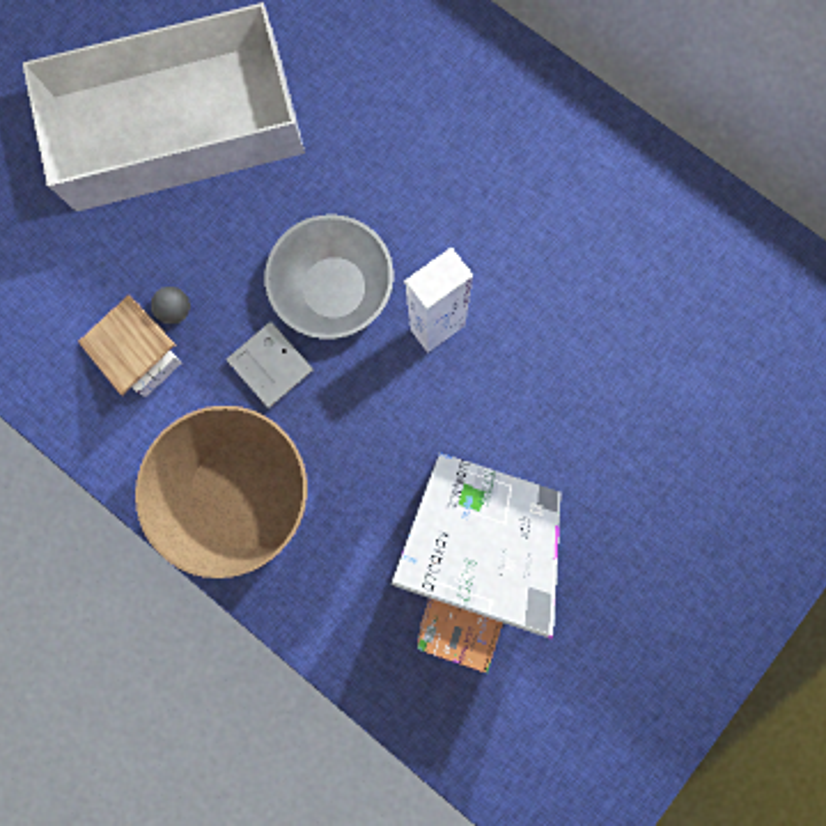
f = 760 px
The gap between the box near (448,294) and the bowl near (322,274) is 2.9cm.
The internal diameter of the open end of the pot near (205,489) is 15.4cm.
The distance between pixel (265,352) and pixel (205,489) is 15.7cm.
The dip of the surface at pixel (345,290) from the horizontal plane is 0 degrees.
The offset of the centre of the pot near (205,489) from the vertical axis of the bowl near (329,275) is 24.2cm.
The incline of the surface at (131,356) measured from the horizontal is 22 degrees.
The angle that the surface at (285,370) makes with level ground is 1 degree.
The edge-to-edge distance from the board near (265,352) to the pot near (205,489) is 2.9cm.
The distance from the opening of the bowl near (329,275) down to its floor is 3.9cm.
